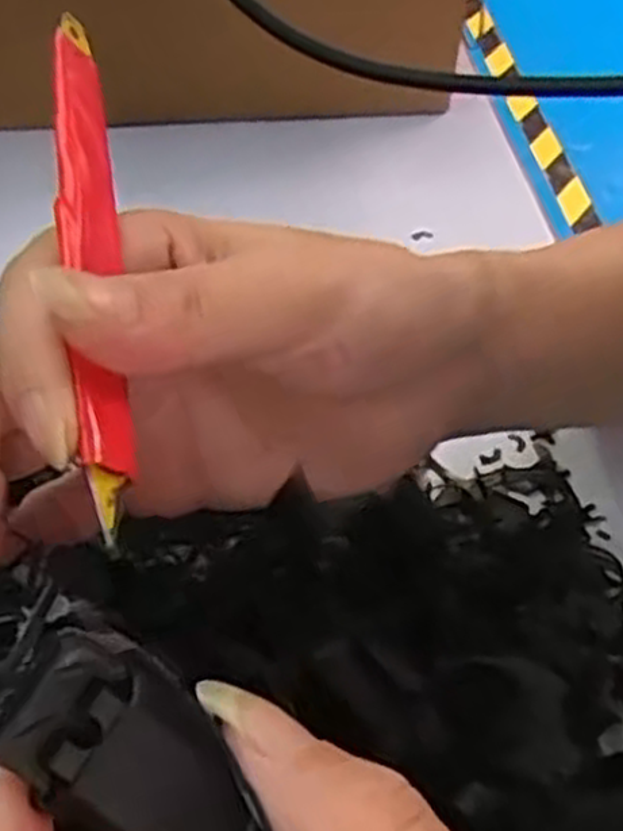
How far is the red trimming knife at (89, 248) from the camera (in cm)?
19.1
